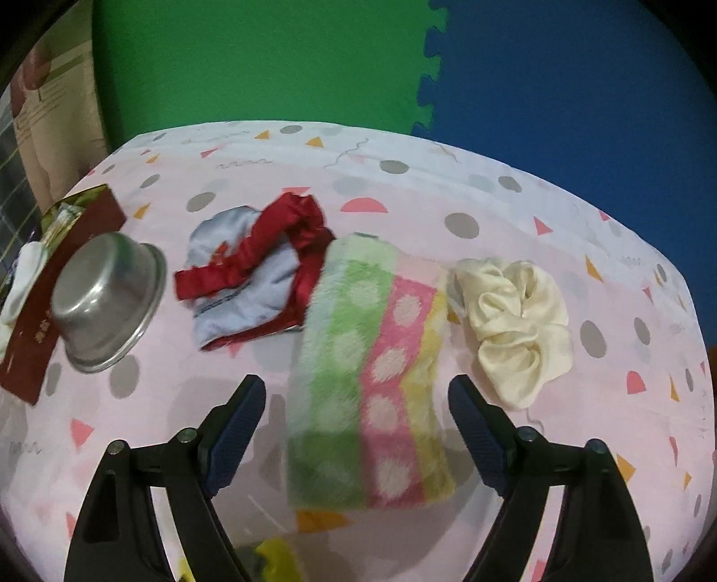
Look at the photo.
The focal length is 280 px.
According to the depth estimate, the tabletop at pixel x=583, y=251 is 21.6 centimetres from the camera.
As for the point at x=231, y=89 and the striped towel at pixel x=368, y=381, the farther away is the point at x=231, y=89.
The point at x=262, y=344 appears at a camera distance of 15.1 centimetres.
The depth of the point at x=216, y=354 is 14.6 centimetres.
